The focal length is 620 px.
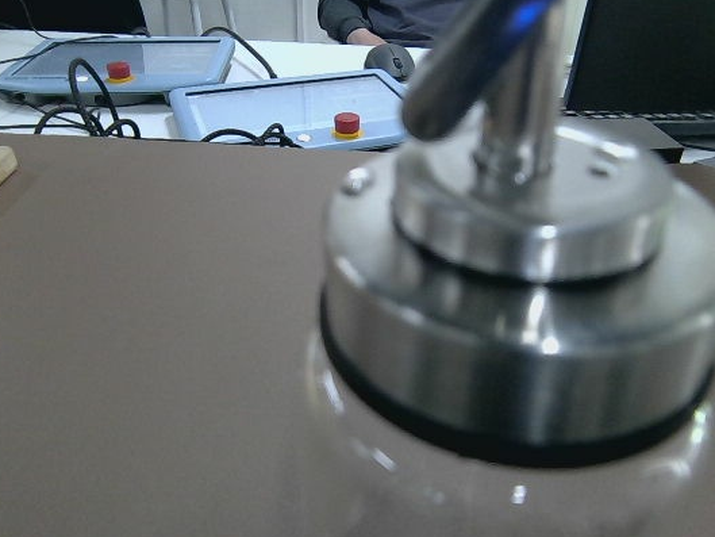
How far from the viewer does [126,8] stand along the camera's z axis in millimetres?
1393

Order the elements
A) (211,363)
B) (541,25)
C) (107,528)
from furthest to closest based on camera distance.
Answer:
1. (211,363)
2. (107,528)
3. (541,25)

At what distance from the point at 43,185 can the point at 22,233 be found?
0.201ft

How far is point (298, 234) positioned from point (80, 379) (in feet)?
0.506

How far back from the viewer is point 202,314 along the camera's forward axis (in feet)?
1.055

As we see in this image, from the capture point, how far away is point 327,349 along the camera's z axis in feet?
0.968

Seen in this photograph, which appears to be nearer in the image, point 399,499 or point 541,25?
point 541,25

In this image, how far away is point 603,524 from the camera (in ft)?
0.738

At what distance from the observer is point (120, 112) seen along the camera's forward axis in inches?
32.35

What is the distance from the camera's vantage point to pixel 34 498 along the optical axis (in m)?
0.231

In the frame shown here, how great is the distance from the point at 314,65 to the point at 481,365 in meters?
0.829

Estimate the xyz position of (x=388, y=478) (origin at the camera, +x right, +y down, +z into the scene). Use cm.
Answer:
(1.2, 8.0, 23.8)

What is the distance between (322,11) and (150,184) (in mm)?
1339

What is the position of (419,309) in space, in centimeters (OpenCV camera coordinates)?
(2.5, 1.6, 24.8)

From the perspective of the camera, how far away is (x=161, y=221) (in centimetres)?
39.7

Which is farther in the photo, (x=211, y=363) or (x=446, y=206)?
(x=211, y=363)

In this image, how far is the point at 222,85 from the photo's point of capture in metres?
0.824

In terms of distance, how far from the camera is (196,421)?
263mm

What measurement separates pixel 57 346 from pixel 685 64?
1.588 ft

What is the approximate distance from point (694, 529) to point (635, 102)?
376 mm

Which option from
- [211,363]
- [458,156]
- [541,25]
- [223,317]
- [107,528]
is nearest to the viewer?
[541,25]

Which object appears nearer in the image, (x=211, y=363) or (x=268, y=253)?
(x=211, y=363)

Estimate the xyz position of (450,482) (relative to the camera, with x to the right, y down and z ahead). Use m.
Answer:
(0.035, 0.081, 0.235)
